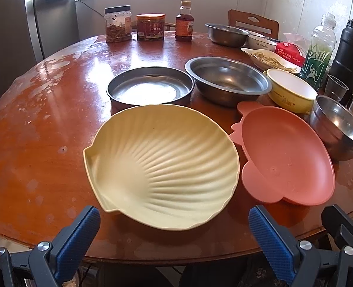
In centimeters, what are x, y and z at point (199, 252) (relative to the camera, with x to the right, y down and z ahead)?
(1.9, 8.8, 12.8)

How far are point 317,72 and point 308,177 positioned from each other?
1.053 feet

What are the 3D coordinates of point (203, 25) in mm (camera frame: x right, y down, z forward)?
(216, -971, 1237)

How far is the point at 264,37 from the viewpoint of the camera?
1.872 feet

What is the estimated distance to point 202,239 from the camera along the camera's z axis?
136mm

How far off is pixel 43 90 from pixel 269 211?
0.456 meters

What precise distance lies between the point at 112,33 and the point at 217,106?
0.503 metres

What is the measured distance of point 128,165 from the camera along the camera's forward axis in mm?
180

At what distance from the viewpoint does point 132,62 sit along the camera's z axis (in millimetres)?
394

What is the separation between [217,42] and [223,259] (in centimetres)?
63.6

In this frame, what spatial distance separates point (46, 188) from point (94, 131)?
3.83 inches

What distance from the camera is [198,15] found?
1.181 m

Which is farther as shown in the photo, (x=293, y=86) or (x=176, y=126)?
(x=293, y=86)

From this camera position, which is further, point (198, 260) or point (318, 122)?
point (318, 122)

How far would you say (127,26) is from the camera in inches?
20.68

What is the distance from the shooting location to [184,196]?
15.8cm

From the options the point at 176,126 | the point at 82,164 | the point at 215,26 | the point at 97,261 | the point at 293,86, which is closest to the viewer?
the point at 97,261

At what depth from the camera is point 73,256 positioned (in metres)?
0.066

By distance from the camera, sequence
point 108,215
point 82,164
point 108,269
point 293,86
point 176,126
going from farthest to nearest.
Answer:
point 293,86 > point 108,269 > point 176,126 > point 82,164 > point 108,215

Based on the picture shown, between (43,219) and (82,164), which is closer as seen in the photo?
(43,219)

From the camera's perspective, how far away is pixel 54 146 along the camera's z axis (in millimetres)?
198

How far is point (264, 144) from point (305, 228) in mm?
114

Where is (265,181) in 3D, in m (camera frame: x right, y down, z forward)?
(0.081, 0.034, 0.147)
